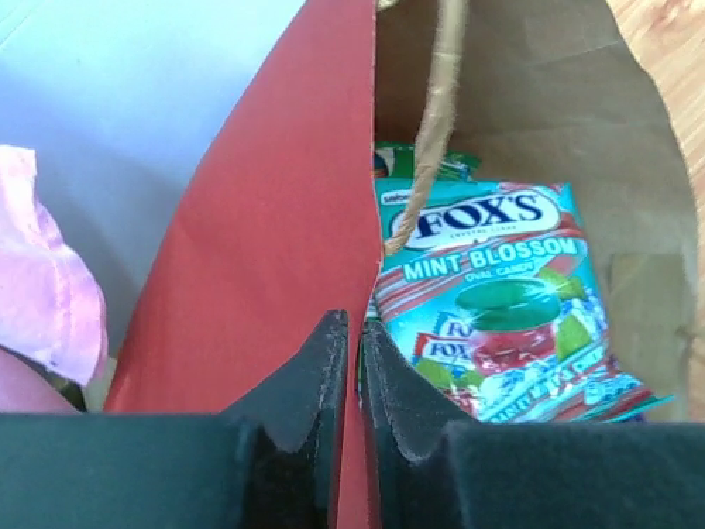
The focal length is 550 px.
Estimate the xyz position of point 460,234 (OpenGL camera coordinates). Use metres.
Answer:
(0.059, 0.016, -0.303)

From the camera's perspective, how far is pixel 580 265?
0.976 feet

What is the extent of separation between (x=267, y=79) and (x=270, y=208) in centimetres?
5.2

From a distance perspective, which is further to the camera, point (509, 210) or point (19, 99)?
point (19, 99)

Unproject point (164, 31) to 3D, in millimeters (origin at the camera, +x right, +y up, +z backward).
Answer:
(-127, 157, -369)

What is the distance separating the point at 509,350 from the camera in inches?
10.50

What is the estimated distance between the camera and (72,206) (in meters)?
0.409

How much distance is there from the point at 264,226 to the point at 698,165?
29.9 cm

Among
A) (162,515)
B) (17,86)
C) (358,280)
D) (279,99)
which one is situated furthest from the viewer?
(17,86)

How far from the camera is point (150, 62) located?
37.6cm

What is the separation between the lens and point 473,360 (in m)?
0.265

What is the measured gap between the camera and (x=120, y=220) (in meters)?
0.438

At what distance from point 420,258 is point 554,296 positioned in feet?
0.234

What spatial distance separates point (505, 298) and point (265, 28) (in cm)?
27.0

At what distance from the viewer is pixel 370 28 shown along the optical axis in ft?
0.484

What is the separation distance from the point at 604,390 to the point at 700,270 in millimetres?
116

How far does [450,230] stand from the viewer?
304 millimetres

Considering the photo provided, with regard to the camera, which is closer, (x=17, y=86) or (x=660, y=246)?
(x=660, y=246)

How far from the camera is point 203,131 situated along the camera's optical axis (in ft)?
1.412

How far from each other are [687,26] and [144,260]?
0.462 m

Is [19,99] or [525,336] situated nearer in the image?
[525,336]

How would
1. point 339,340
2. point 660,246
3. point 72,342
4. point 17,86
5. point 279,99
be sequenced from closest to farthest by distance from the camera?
point 339,340 < point 279,99 < point 72,342 < point 660,246 < point 17,86

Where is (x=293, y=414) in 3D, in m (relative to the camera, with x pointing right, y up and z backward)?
(-0.009, -0.022, -0.083)
